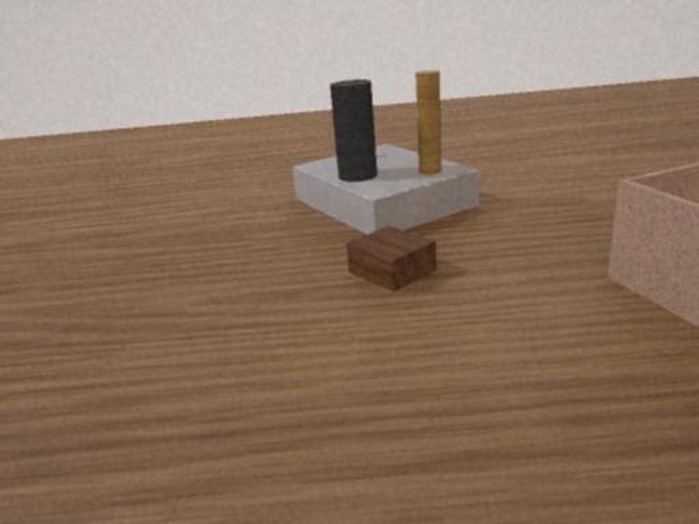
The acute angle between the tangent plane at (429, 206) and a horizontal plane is 90 degrees.
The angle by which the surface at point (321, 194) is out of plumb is 0 degrees.
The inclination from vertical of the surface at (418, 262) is 0 degrees.
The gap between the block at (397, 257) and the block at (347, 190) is 2.1cm.
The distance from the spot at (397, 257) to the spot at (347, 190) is 8.1cm.
